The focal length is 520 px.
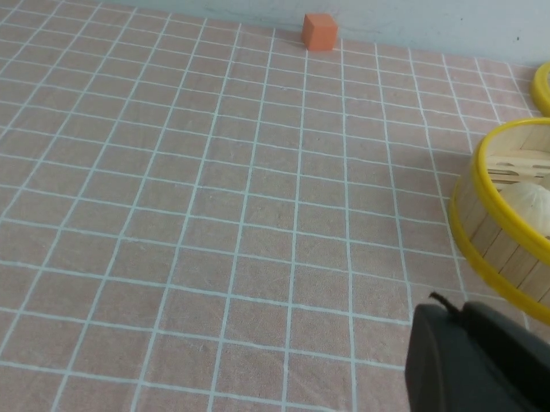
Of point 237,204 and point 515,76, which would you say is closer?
point 237,204

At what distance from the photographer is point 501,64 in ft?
2.545

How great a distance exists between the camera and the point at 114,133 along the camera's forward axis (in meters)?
0.519

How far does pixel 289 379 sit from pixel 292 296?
0.071 meters

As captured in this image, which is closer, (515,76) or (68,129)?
(68,129)

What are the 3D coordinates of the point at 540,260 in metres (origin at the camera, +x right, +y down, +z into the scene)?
(0.200, 0.041, 0.400)

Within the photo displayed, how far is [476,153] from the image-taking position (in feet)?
1.577

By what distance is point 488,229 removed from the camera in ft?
1.431

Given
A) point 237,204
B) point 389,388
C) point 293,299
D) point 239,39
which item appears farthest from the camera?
point 239,39

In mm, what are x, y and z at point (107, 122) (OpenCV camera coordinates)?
(-173, -86, 529)

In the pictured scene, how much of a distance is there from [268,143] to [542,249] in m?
0.273

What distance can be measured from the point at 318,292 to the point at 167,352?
12.8 centimetres

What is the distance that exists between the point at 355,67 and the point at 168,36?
0.828ft

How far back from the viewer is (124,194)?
45.8 cm

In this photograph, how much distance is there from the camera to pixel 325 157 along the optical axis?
0.545 metres

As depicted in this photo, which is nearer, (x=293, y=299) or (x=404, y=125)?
(x=293, y=299)

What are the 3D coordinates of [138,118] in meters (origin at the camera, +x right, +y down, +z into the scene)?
(-0.144, -0.092, 0.542)

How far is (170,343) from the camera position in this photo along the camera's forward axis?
14.16 inches

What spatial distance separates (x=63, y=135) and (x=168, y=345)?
0.259 metres

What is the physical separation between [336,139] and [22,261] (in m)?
0.338

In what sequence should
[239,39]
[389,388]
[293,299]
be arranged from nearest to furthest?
1. [389,388]
2. [293,299]
3. [239,39]

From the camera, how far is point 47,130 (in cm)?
50.5

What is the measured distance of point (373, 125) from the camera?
605 mm
